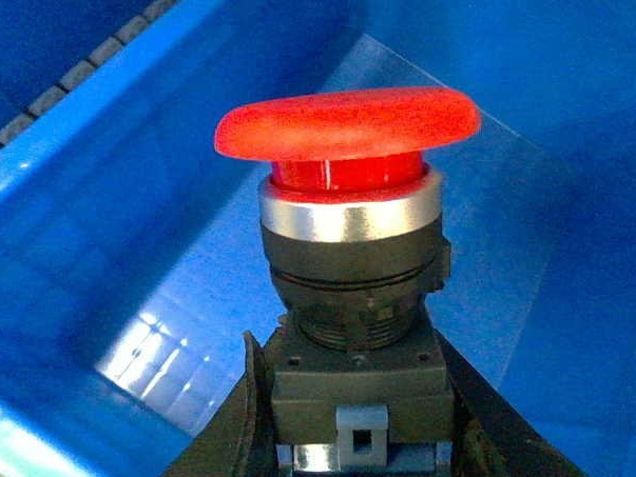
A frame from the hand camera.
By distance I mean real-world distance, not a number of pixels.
Q: Say how far point (251, 259) is from point (364, 108). A rough figure will do.
A: 29 centimeters
Q: Kindly provide the distance between the red button located at (348, 193) and point (294, 220). A rough figure will do.
A: 1 centimeter
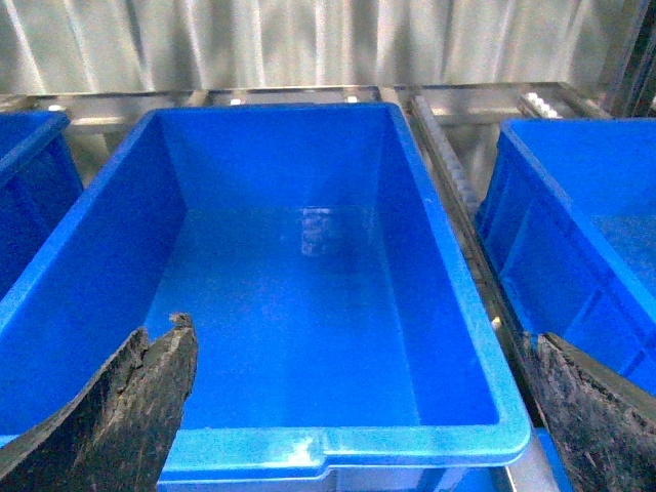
Q: Say how far point (22, 320) is from point (335, 456). A rough figure will do.
A: 25 centimeters
Q: Kindly provide the distance between point (596, 237) and point (615, 312). A rough figure will do.
A: 7 centimeters
